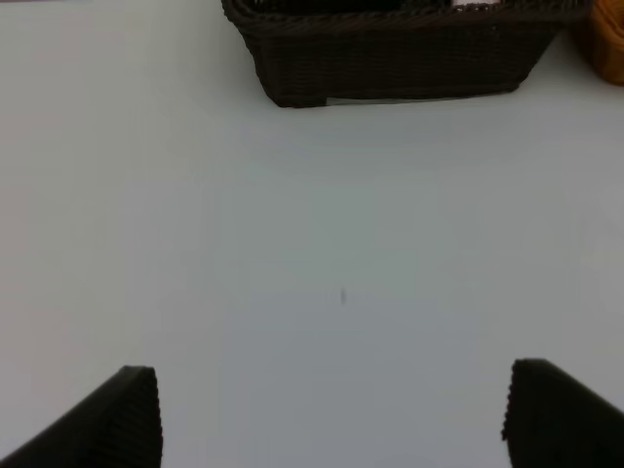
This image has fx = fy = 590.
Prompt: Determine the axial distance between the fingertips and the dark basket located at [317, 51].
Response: 39.9 cm

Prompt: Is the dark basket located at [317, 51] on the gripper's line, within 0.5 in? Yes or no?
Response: no

